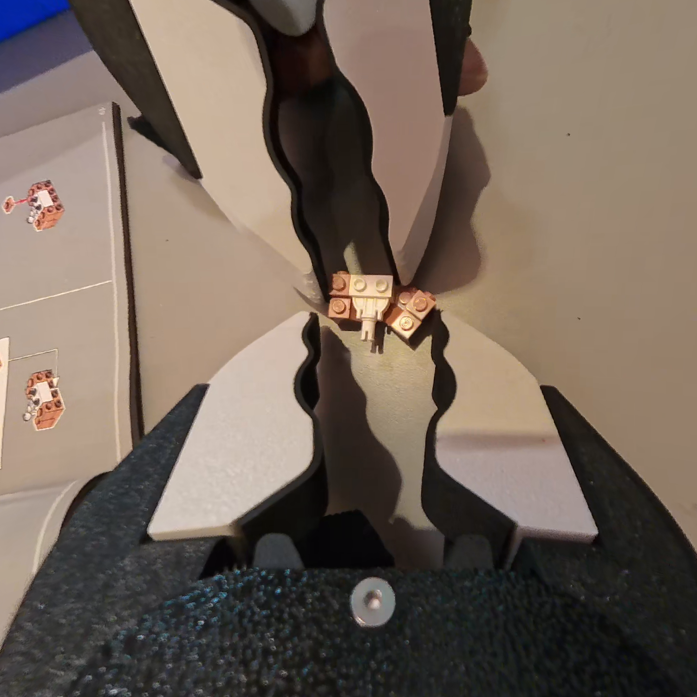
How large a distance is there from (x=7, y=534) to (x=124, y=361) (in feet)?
0.22

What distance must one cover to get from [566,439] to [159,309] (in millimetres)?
168

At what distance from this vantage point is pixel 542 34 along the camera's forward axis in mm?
151

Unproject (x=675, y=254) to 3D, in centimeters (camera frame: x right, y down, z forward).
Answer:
(12.0, -3.5, 12.7)

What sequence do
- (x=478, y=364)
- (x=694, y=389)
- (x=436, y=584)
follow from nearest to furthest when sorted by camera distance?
(x=436, y=584) < (x=478, y=364) < (x=694, y=389)

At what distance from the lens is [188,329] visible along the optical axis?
0.558 feet

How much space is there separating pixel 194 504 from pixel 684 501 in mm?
148

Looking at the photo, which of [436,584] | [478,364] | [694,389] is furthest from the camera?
[694,389]

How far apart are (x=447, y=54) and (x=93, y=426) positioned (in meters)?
0.19

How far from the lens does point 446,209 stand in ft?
0.49

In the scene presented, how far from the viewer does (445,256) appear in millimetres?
147

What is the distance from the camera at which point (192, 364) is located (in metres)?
0.17

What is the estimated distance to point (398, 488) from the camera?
0.455ft

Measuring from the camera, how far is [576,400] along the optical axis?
12.8 centimetres

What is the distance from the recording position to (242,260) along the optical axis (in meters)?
0.17

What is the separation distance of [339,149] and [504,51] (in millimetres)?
82

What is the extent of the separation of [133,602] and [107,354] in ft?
0.47

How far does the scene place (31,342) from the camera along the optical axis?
18.4cm

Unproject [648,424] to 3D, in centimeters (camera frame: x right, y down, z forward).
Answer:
(10.5, 2.6, 12.1)

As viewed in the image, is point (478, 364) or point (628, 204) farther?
point (628, 204)

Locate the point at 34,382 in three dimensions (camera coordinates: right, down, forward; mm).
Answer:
(-139, 15, 180)

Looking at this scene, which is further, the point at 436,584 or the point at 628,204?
the point at 628,204
